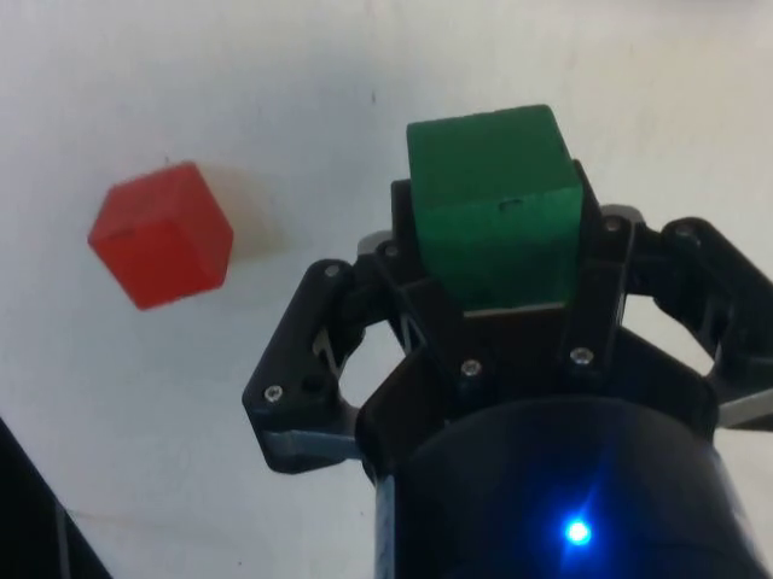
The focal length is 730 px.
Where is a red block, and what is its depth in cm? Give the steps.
Pixel: (162, 234)
Edges: (102, 258), (224, 216)
Size in the image = √((224 - 102)² + (258 - 216)²) = 129 px
Real size ≈ 6.8 cm
Distance from the camera = focal length × real size / size in the image = 730 × 6.8 / 129 = 38.5 cm
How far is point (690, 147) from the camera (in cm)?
39.1
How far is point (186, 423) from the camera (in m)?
0.530
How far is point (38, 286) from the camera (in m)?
0.443
